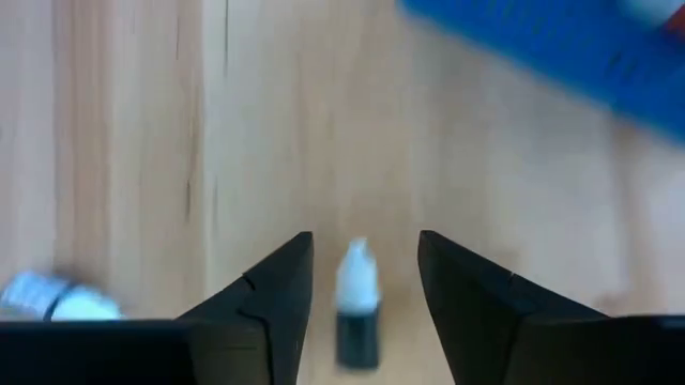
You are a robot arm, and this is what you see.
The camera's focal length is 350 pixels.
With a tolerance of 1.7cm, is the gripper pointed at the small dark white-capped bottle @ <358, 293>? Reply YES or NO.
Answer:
NO
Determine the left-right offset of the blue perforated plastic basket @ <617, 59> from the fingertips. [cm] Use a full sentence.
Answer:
The lateral offset of the blue perforated plastic basket @ <617, 59> from the gripper fingertips is 11.0cm right.
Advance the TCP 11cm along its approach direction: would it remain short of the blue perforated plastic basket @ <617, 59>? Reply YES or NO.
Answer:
NO
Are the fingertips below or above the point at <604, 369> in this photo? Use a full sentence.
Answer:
The fingertips appear above the point at <604, 369> in the photo.
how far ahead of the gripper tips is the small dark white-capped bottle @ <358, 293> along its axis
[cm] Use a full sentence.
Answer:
The gripper's remaining advance to be level with the small dark white-capped bottle @ <358, 293> is 1.4cm.
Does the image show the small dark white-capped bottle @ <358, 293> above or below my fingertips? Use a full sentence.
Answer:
In the image, the small dark white-capped bottle @ <358, 293> is below the fingertips.
